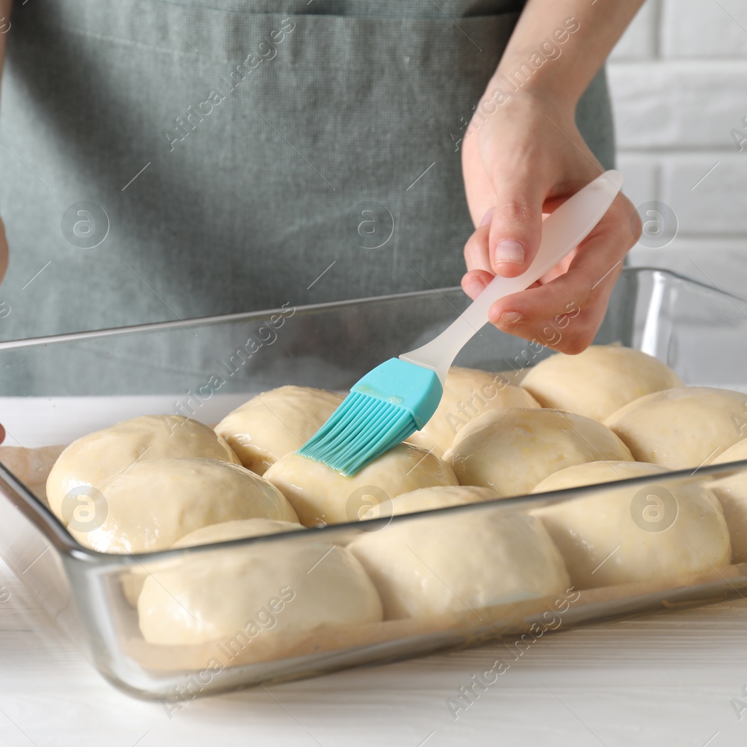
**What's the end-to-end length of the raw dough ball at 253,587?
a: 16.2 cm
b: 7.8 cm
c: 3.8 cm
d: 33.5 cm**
b

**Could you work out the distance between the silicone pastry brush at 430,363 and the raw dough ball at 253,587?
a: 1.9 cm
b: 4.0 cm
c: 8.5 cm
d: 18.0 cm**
d

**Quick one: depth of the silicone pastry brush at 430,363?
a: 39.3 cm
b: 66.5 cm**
b

